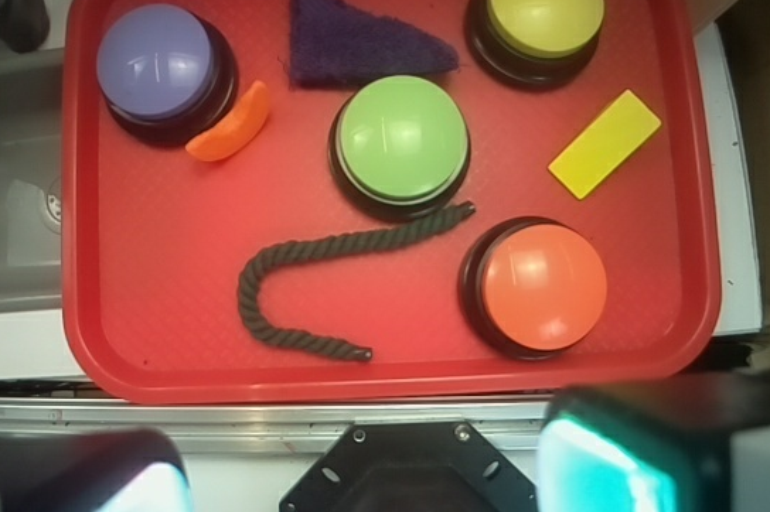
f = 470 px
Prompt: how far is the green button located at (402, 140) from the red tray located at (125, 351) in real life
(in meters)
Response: Just about 0.217 meters.

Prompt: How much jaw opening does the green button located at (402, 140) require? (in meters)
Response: My estimate is 0.083 meters.

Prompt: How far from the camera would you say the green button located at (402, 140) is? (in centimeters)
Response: Somewhere near 26.9 centimeters.

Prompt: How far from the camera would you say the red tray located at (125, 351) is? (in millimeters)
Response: It's 293 millimeters away.

